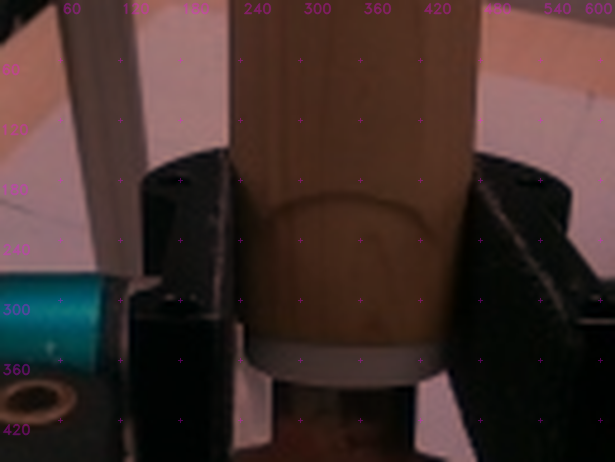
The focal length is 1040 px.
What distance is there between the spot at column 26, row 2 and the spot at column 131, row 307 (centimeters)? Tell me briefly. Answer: 146.0 cm
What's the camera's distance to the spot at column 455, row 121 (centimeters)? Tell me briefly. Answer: Close to 9.8 cm.
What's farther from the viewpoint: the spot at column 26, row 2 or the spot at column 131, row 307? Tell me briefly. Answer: The spot at column 26, row 2 lies farther out.
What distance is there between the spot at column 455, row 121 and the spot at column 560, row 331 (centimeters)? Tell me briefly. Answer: My estimate is 2.8 cm.
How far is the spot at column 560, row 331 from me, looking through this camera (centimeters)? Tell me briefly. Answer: Its depth is about 7.6 cm.
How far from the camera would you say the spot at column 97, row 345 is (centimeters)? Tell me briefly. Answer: The spot at column 97, row 345 sits about 7.8 cm away.
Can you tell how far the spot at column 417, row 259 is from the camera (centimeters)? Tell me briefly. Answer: That's 10.0 cm.
